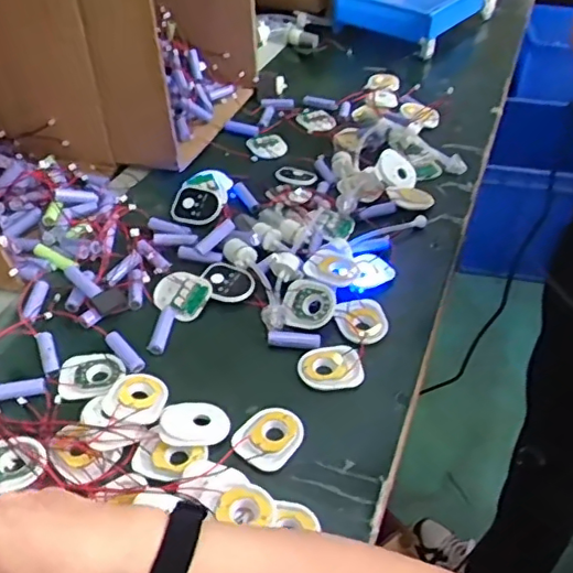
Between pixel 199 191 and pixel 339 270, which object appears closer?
pixel 339 270

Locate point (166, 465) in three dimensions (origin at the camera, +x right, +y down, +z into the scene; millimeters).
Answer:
(-96, 144, 503)

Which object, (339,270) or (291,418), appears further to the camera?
(339,270)

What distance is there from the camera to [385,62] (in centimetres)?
111.0

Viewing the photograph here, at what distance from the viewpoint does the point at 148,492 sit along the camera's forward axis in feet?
1.54

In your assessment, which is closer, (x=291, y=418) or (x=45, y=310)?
(x=291, y=418)

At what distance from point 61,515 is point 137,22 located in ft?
1.74

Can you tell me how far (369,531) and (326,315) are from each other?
21.3 cm

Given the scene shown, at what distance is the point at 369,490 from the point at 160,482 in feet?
0.54

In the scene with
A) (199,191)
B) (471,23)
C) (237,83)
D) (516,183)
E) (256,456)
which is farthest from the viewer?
(516,183)

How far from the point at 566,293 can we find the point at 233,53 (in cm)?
58.4

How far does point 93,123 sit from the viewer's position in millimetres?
782

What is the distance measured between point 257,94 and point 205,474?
632 mm

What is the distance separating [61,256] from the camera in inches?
26.27

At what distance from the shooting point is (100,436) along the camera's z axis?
0.51 metres

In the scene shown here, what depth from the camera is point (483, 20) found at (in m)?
1.12

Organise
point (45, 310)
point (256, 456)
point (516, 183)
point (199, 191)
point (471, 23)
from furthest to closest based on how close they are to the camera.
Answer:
point (516, 183) → point (471, 23) → point (199, 191) → point (45, 310) → point (256, 456)

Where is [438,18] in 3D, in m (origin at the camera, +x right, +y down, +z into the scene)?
(0.242, -0.428, 0.996)

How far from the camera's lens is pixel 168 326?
61.1cm

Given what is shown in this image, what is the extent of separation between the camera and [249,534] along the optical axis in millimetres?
389

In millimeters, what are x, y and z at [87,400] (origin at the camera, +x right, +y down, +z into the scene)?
(-173, 99, 544)

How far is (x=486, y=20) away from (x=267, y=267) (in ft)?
2.47

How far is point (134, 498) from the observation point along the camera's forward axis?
18.25 inches
